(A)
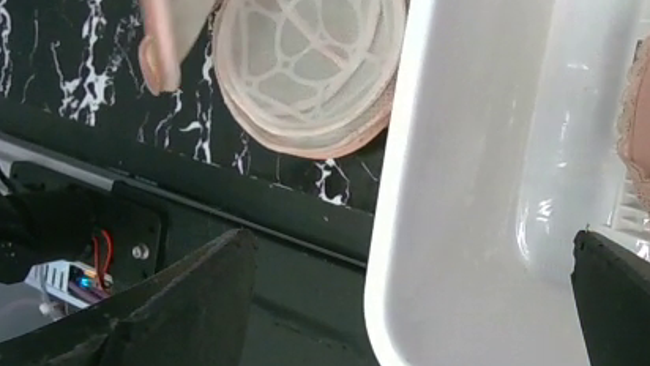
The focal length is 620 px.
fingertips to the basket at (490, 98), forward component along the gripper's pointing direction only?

approx. 13.8 cm

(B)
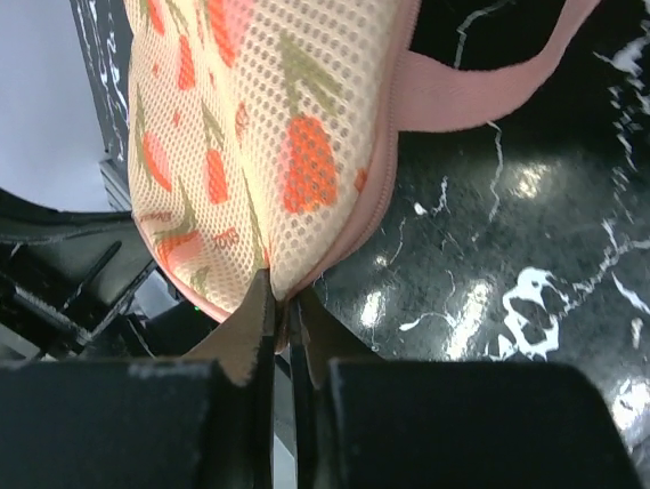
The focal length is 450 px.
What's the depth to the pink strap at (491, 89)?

approx. 13.4 cm

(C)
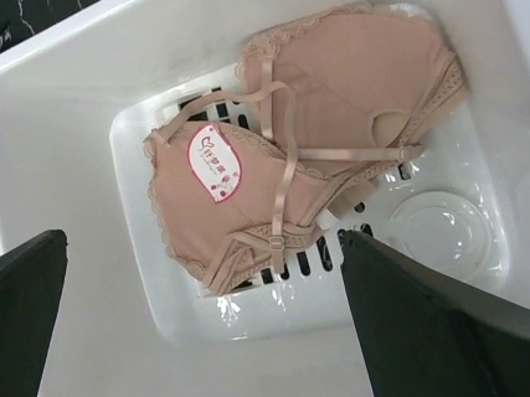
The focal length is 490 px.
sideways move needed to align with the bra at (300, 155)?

7.0 cm right

